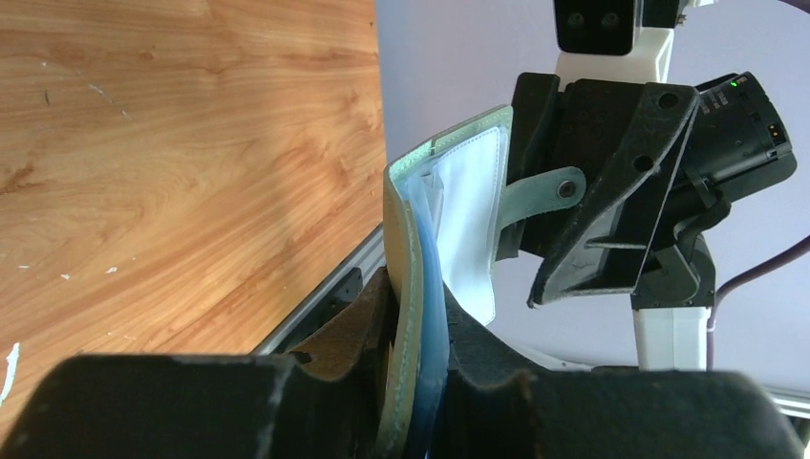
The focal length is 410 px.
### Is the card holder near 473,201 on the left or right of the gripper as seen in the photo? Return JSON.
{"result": "right"}

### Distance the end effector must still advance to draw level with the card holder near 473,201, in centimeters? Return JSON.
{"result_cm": 3.0}

